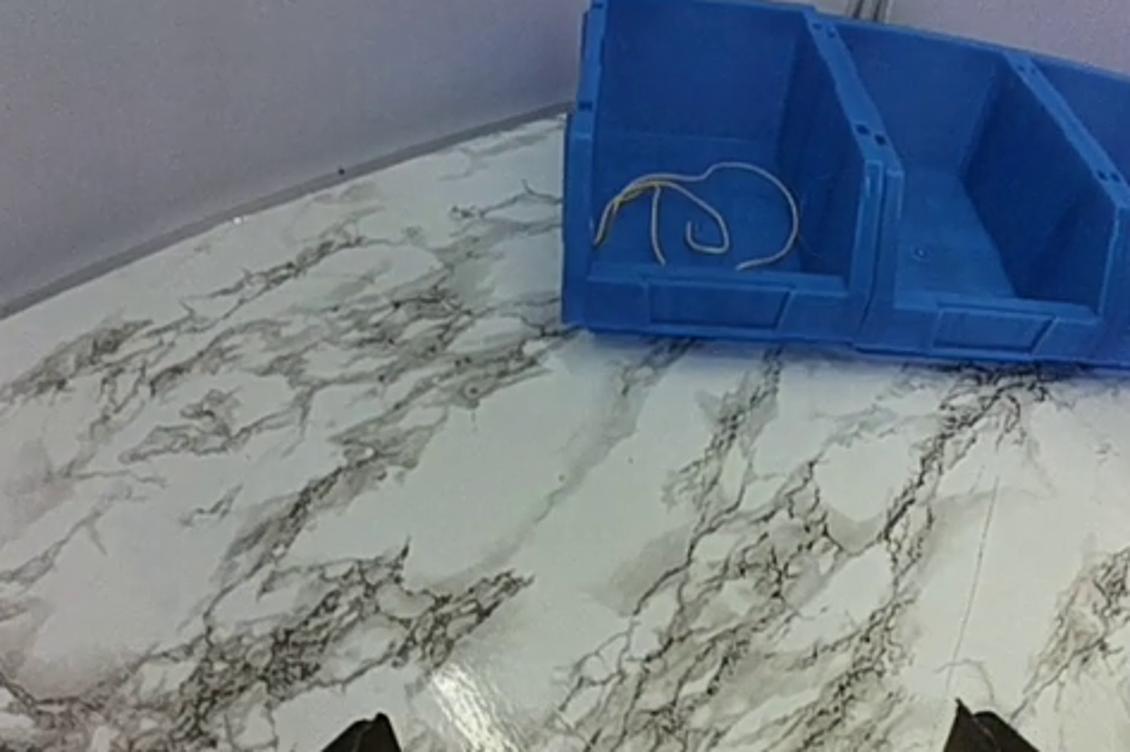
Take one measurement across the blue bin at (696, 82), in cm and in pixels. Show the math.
Actual size ≈ 15.2 cm
Edges: (567, 155), (883, 184)
Apparent size = √((883 − 567)² + (184 − 155)²) = 317 px
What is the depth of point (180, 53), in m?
0.407
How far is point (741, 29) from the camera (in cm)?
51.7
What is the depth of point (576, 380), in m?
0.413
